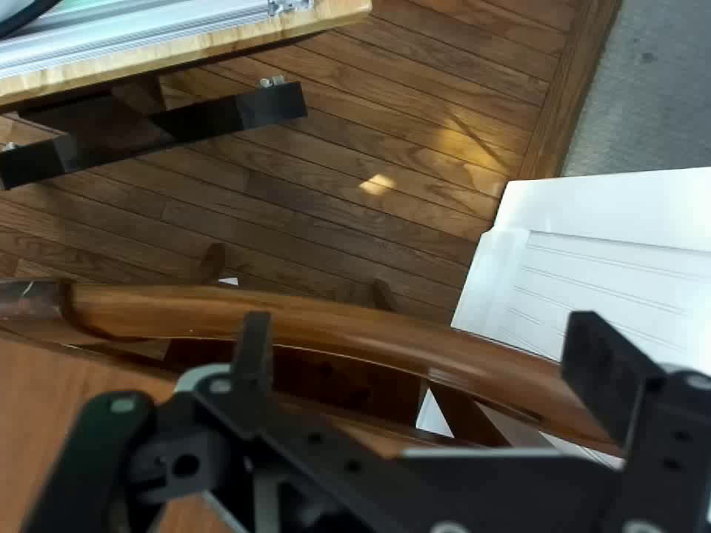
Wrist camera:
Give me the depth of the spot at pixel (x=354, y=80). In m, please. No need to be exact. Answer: 1.24m
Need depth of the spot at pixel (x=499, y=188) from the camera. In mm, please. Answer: 1328mm
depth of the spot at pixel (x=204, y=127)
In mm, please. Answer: 1142mm
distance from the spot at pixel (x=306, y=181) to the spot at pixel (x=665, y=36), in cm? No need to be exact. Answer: 84cm
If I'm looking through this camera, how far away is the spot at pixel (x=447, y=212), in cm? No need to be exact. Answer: 131cm
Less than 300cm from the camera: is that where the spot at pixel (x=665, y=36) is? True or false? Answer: True
